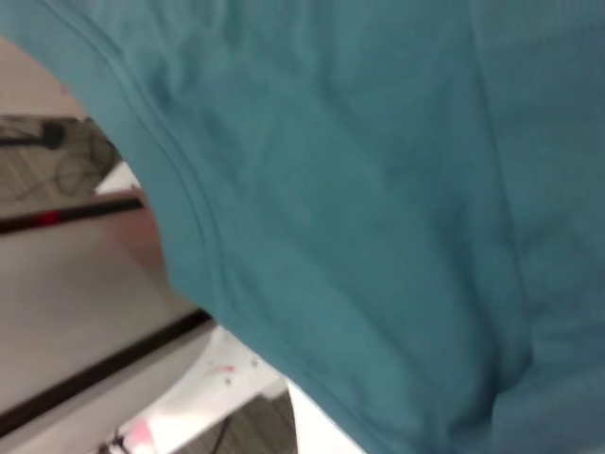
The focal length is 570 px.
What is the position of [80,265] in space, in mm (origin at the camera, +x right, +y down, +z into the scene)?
(-227, 37, 576)

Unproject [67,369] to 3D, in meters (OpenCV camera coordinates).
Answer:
(-0.196, 0.115, 0.470)

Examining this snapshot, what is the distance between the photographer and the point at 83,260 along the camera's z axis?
58.4cm

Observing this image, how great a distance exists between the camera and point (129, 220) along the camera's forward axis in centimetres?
69.8

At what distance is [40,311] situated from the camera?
1.623 feet

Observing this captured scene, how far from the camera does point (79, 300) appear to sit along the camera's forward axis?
0.538m

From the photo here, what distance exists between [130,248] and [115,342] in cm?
14.9

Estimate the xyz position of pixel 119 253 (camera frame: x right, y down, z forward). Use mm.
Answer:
(-208, 28, 632)

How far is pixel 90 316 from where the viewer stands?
1.747 ft

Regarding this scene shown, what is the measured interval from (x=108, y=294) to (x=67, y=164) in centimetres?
91.4

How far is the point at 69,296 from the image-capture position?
533mm

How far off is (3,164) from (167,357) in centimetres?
111.9

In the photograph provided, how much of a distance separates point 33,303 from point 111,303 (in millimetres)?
80

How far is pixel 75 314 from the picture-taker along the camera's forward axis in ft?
1.709

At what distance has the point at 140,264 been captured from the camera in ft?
2.116

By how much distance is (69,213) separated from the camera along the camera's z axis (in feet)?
2.192
